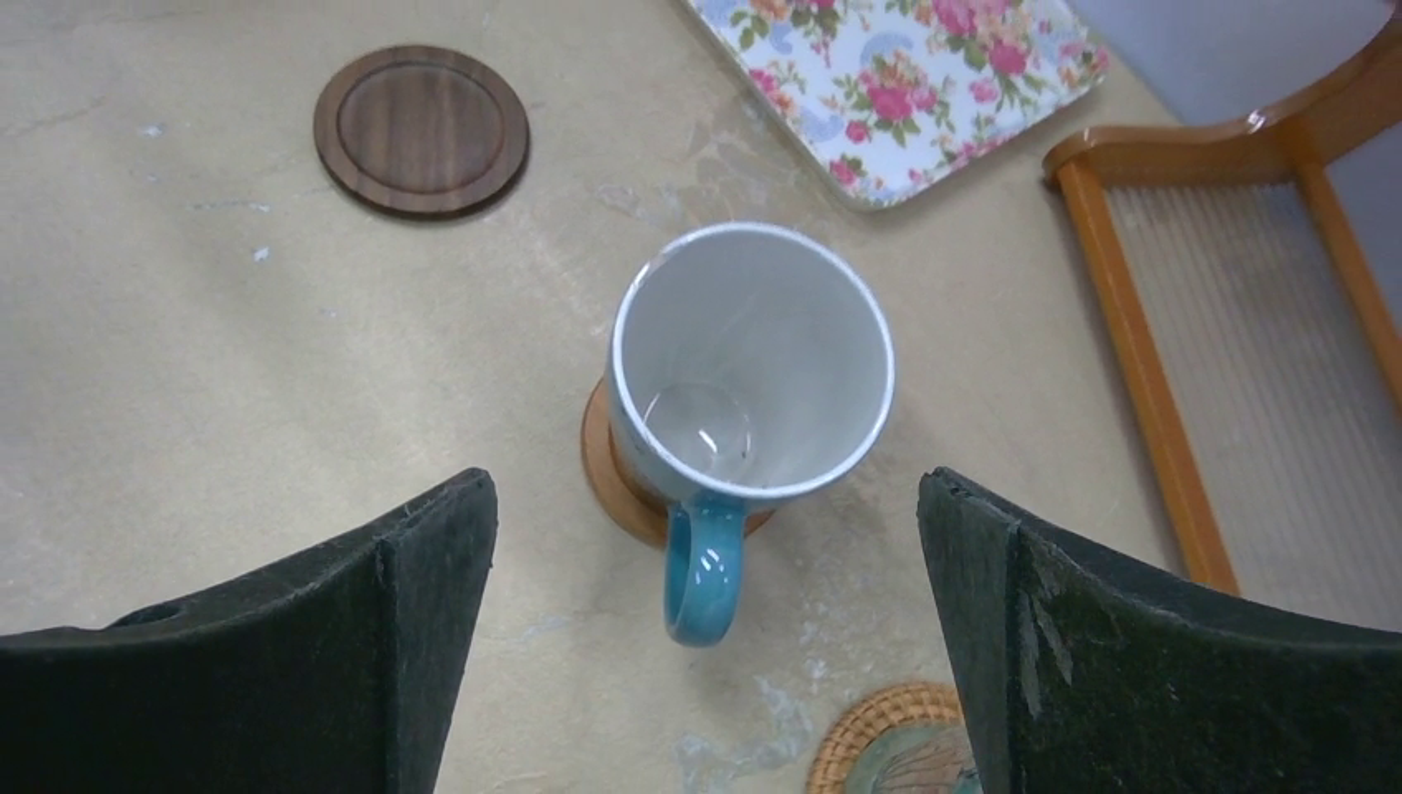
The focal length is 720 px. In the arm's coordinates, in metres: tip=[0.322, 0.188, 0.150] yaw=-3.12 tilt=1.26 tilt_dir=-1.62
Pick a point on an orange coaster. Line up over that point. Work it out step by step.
Orange coaster: pixel (635, 511)
Where the gripper would land: (636, 575)
Gap right in the picture ≈ -0.003 m
Gap up in the picture ≈ 0.023 m
Picture right, in the arm's axes = (cos(yaw), sin(yaw)) = (cos(-3.12), sin(-3.12)) = (-1.000, -0.022)
Picture up, in the arm's axes = (-sin(yaw), cos(yaw)) = (0.022, -1.000)
Move = gap right × picture right + gap up × picture up = -0.003 × (-1.000, -0.022) + 0.023 × (0.022, -1.000) = (0.004, -0.023) m
New position = tip + move = (0.322, 0.188) + (0.004, -0.023) = (0.326, 0.165) m
Length of the move = √(0.004² + (-0.023)²) = 0.023 m
Lined up already (within 0.02 m)? 0.023 ≥ 0.02, so no
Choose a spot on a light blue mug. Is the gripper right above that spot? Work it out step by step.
Light blue mug: pixel (751, 356)
Where the gripper would land: (636, 575)
Gap right in the picture ≈ 0.031 m
Gap up in the picture ≈ 0.067 m
Picture right, in the arm's axes = (cos(yaw), sin(yaw)) = (cos(-3.12), sin(-3.12)) = (-1.000, -0.022)
Picture up, in the arm's axes = (-sin(yaw), cos(yaw)) = (0.022, -1.000)
Move = gap right × picture right + gap up × picture up = 0.031 × (-1.000, -0.022) + 0.067 × (0.022, -1.000) = (-0.030, -0.068) m
New position = tip + move = (0.322, 0.188) + (-0.030, -0.068) = (0.292, 0.120) m
Length of the move = √((-0.030)² + (-0.068)²) = 0.074 m
Lined up (within 0.02 m)? 0.074 ≥ 0.02, so no
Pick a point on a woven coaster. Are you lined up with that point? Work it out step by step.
Woven coaster: pixel (893, 748)
Where the gripper would land: (636, 575)
Gap right in the picture ≈ 0.092 m
Gap up in the picture ≈ -0.063 m
Picture right, in the arm's axes = (cos(yaw), sin(yaw)) = (cos(-3.12), sin(-3.12)) = (-1.000, -0.022)
Picture up, in the arm's axes = (-sin(yaw), cos(yaw)) = (0.022, -1.000)
Move = gap right × picture right + gap up × picture up = 0.092 × (-1.000, -0.022) + (-0.063) × (0.022, -1.000) = (-0.093, 0.061) m
New position = tip + move = (0.322, 0.188) + (-0.093, 0.061) = (0.229, 0.249) m
Length of the move = √((-0.093)² + 0.061²) = 0.111 m
Lined up (within 0.02 m)? 0.111 ≥ 0.02, so no
